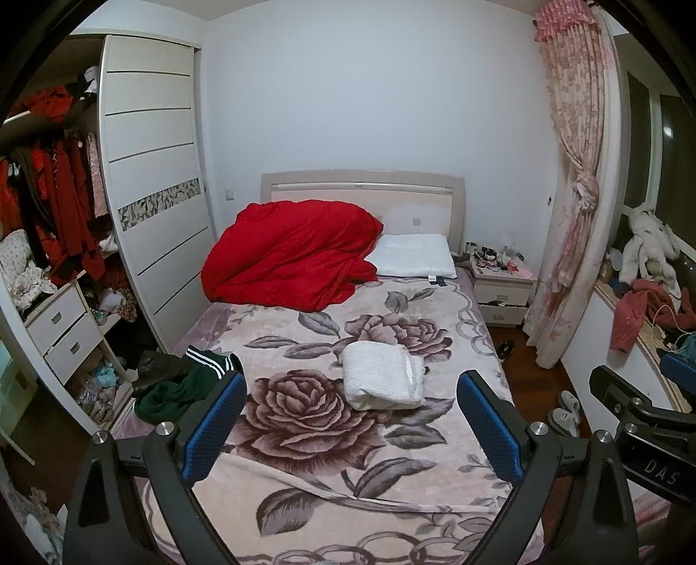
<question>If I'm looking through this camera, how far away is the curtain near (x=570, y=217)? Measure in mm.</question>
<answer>approximately 1392 mm</answer>
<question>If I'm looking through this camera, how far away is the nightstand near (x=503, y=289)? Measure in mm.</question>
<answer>approximately 1603 mm</answer>
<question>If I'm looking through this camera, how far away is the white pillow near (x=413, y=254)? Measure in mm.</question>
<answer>approximately 1550 mm</answer>
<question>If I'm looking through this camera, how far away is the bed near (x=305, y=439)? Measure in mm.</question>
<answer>approximately 698 mm</answer>
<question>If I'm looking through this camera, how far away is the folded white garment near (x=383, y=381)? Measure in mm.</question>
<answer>approximately 846 mm</answer>
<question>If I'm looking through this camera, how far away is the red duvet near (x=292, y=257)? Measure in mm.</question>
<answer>approximately 1360 mm</answer>
